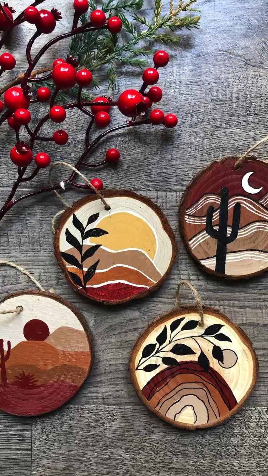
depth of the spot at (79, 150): 0.33 meters
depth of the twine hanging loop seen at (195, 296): 0.30 meters
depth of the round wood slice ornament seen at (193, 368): 0.31 meters
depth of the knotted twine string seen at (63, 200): 0.32 meters
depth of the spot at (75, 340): 0.32 meters
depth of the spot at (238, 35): 0.33 meters
